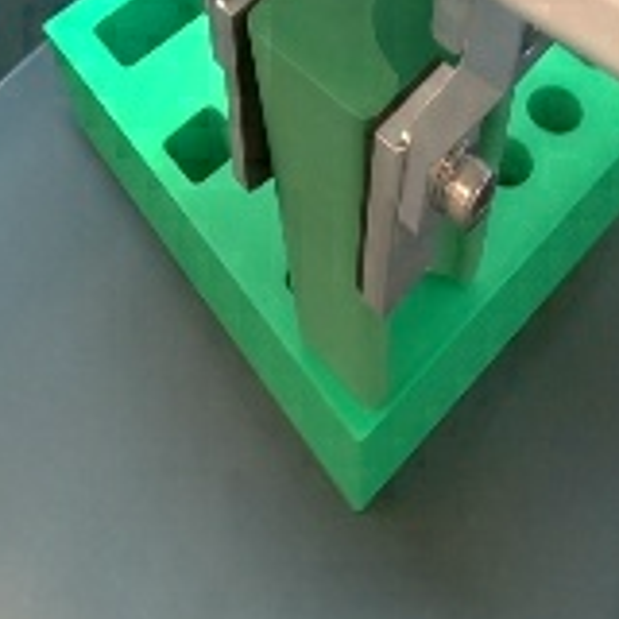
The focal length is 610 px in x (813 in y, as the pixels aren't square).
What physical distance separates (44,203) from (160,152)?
9.8 cm

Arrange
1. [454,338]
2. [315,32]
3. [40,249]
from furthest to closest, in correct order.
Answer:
[40,249], [454,338], [315,32]

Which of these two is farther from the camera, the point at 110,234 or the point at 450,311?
the point at 110,234

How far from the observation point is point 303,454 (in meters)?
0.245

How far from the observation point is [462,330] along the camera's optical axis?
0.209 meters

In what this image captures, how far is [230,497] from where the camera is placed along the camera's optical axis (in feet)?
0.780

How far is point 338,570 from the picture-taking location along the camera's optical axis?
0.732ft

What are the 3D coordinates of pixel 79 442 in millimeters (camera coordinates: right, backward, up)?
(-98, -251, -43)

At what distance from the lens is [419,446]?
0.244 metres

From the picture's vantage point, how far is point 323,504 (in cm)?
23.5

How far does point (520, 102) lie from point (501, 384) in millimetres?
88

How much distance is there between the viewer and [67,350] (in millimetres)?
273

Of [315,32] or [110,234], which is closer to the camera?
[315,32]

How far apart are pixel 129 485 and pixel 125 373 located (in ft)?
0.135

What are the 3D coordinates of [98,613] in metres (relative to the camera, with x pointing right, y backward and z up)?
(-0.079, -0.220, -0.086)

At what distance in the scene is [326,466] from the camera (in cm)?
23.4

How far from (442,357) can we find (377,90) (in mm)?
105

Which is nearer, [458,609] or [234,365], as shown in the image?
[458,609]

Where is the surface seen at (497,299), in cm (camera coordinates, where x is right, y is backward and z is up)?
(6.7, -21.8, 0.2)

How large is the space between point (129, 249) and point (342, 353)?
152 mm

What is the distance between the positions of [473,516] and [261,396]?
3.68 inches

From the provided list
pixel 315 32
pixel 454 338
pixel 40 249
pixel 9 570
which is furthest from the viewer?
pixel 40 249

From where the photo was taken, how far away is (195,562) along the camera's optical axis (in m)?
0.227
